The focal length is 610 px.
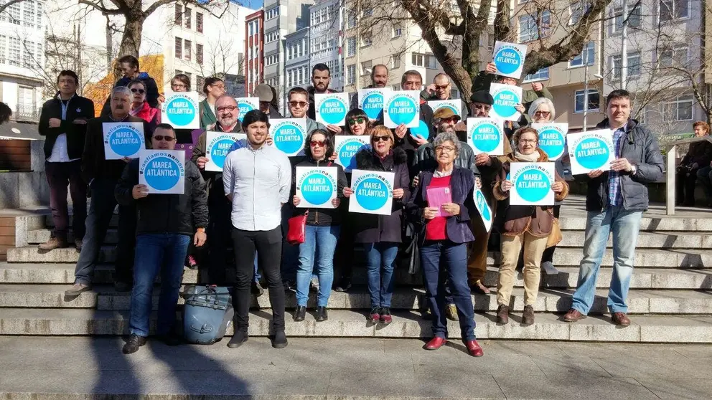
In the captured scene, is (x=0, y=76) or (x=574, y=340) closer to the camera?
(x=574, y=340)

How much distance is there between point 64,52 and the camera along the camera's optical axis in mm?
29641

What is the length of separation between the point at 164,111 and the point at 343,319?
11.2 feet

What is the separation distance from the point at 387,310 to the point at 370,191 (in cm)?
132

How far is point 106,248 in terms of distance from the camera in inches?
320

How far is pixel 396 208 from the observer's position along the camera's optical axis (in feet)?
21.2

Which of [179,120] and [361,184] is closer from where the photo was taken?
[361,184]

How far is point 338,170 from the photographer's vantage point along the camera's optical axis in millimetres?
6516

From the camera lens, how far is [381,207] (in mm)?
6250

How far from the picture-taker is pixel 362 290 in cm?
722

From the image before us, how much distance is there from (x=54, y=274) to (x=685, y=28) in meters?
34.9

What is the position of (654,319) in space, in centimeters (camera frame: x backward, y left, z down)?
(-671, -328, 132)

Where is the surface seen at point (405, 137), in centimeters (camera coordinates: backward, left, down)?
(-723, -58, -75)

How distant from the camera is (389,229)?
21.0ft

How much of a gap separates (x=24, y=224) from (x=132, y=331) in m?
3.38

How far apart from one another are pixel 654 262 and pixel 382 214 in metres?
3.97

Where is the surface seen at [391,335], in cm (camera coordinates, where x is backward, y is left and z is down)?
(-655, -38, 146)

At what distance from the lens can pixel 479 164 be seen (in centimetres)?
684

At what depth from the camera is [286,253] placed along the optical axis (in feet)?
23.4

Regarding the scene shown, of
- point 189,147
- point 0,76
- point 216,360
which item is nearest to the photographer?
point 216,360

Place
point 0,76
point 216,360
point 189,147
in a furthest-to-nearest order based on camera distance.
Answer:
1. point 0,76
2. point 189,147
3. point 216,360

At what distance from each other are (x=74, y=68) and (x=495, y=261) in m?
22.6

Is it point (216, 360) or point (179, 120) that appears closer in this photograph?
point (216, 360)
